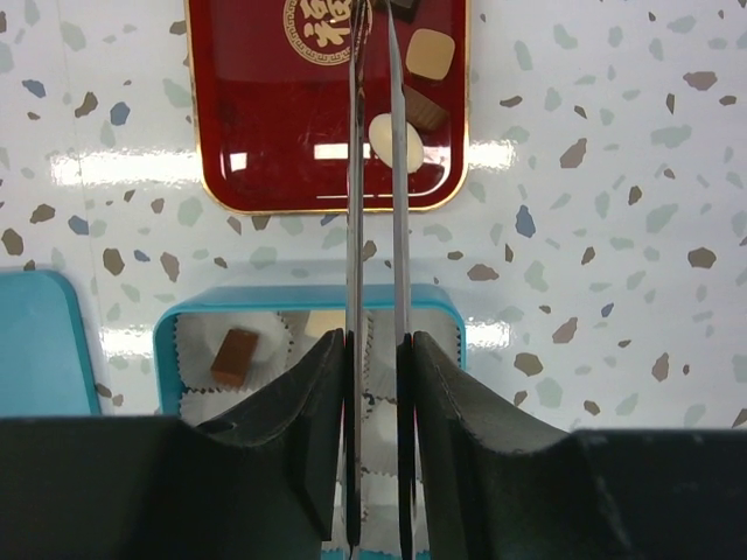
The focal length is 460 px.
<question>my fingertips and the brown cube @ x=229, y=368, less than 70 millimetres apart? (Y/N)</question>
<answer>N</answer>
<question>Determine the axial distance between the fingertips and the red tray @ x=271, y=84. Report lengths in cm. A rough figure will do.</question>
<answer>Approx. 20 centimetres</answer>
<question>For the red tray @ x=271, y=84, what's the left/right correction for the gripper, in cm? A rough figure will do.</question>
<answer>7 centimetres left</answer>
